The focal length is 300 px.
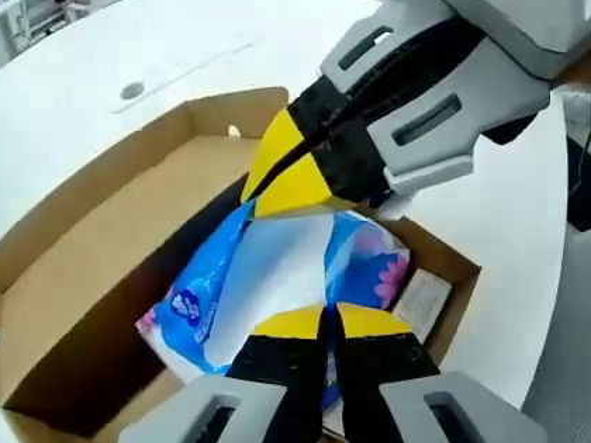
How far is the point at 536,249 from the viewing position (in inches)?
10.11

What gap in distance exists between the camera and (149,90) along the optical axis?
35.9cm

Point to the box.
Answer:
(83,289)

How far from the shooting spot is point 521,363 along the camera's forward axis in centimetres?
19.5

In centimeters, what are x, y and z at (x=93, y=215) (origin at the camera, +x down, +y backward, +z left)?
(0.3, -22.8, 18.6)

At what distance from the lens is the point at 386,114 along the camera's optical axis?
96 millimetres

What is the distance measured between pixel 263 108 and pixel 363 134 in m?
0.13

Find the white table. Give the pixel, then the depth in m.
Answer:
[154,49], 0.423 m

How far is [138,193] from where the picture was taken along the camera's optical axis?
228mm

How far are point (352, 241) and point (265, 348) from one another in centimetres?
6.5

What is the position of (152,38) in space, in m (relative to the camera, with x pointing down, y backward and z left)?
(-0.333, -0.447, 0.292)

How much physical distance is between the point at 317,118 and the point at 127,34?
2.030 ft

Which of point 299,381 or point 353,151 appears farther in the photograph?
point 353,151

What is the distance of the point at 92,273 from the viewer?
6.08 inches

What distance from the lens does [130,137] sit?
0.25 meters

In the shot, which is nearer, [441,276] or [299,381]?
[299,381]

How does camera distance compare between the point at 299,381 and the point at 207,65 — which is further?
the point at 207,65

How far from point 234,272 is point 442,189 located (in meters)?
0.26

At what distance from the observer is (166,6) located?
1.796 feet
